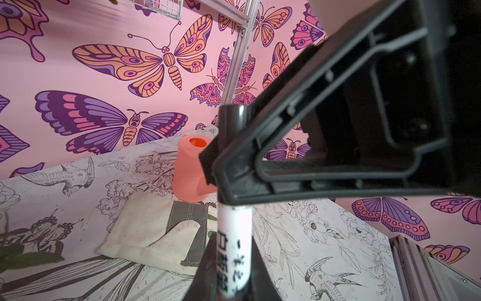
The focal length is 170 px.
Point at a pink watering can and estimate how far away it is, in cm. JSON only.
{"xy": [191, 188], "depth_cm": 37.1}
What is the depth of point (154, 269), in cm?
26.4
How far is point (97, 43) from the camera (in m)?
0.340
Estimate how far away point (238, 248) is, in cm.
6.0
